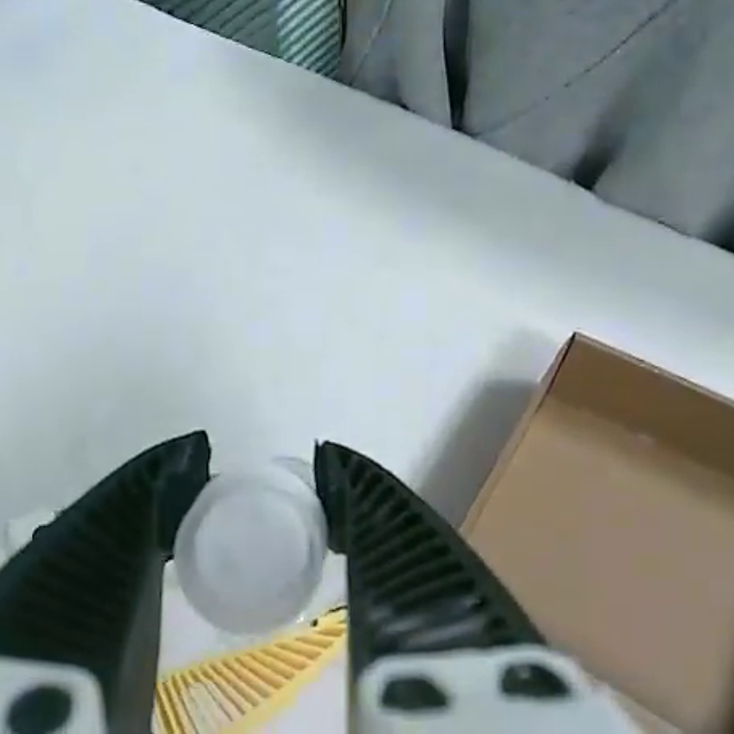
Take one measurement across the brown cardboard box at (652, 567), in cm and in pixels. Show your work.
Real size: about 14.2 cm
Edge pixels: (601, 679), (729, 402)
Size in pixels = sqrt((729 - 601)^2 + (679 - 402)^2) = 305 px
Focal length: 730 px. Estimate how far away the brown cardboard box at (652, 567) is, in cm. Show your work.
Distance = focal length * real size / size in pixels = 730 * 14.2 / 305 = 34.0 cm
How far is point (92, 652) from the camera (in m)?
0.084
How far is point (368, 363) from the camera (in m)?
0.425
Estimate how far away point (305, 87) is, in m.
0.553
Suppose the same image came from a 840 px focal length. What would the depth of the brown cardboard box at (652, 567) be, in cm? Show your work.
Distance = focal length * real size / size in pixels = 840 * 14.2 / 305 = 39.1 cm
